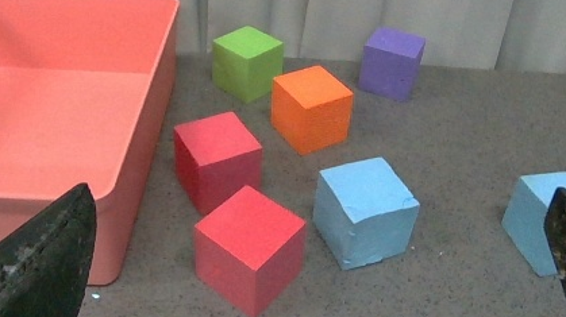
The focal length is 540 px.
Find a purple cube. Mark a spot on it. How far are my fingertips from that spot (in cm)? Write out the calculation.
Where the fingertips would meet: at (321, 204), depth: about 10.2 cm
Purple cube: at (392, 50), depth: about 62.8 cm
Forward = object depth - fingertip depth = 62.8 - 10.2 = 52.6 cm
Right of the fingertips: about 13.6 cm
Down from the fingertips: about -8.4 cm
Total distance = sqrt(forward^2 + right^2 + down^2) = sqrt(52.6^2 + 13.6^2 + (-8.4)^2) = 55.0 cm
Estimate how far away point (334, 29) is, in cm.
70.3
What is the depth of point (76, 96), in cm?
62.0
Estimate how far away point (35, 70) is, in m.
0.663
